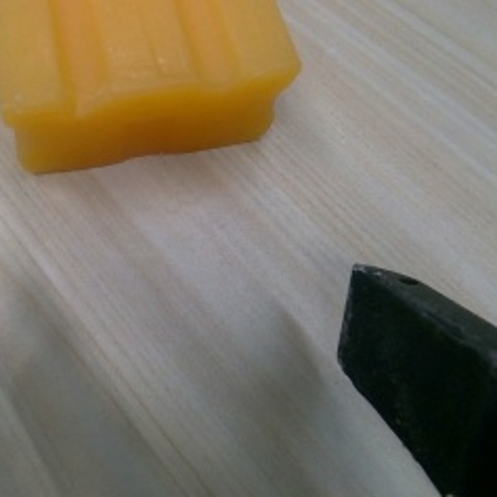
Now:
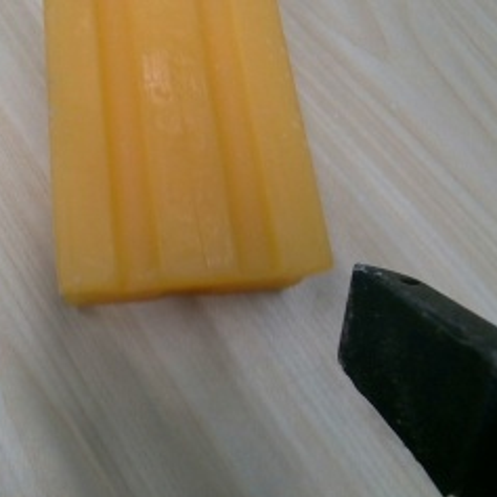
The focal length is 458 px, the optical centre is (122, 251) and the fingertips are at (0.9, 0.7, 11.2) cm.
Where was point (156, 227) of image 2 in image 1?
[102, 41]
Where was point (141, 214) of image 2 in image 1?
[85, 34]
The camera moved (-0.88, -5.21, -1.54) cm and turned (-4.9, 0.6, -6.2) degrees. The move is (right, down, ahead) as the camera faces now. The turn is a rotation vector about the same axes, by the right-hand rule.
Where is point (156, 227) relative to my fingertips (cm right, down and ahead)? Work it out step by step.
In image 1: (102, 41)
Lens distortion: small
Corrected for the turn = (102, 41) rotated by (4.9, -0.6, 6.2) degrees = (122, -10)
Disparity in y = -10 - 227 = -237 px
Pixels from centre = -10 - 251 = -261 px
Depth = (focal length · move down - pixels from centre · move ahead) / disparity = (458 · (-5.21) - (-261) · (-1.54)) / (-237) = (-2386.18 - 401.94) / (-237) = -2788.12 / (-237) = 11.8 cm
Right of the camera = (x - centre x) · depth / focal length = (156 - 122) · 11.8 / 458 = 0.9 cm
Down from the camera = (y - centre y) · depth / focal length = (227 - 251) · 11.8 / 458 = -0.6 cm
Offset = (right, down, depth) - fingertips = (0.9, -0.6, 11.8) - (0.9, 0.7, 11.2) = (0.0, -1.3, 0.6) cm
Between the fingers? maybe
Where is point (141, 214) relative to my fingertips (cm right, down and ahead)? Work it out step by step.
In image 1: (85, 34)
Lens distortion: small
Corrected for the turn = (85, 34) rotated by (4.9, -0.6, 6.2) degrees = (105, -19)
Disparity in y = -19 - 214 = -233 px
Pixels from centre = -19 - 251 = -270 px
Depth = (focal length · move down - pixels from centre · move ahead) / disparity = (458 · (-5.21) - (-270) · (-1.54)) / (-233) = (-2386.18 - 415.8) / (-233) = -2801.98 / (-233) = 12.0 cm
Right of the camera = (x - centre x) · depth / focal length = (141 - 122) · 12.0 / 458 = 0.5 cm
Down from the camera = (y - centre y) · depth / focal length = (214 - 251) · 12.0 / 458 = -1.0 cm
Offset = (right, down, depth) - fingertips = (0.5, -1.0, 12.0) - (0.9, 0.7, 11.2) = (-0.4, -1.7, 0.8) cm
Between the fingers? maybe
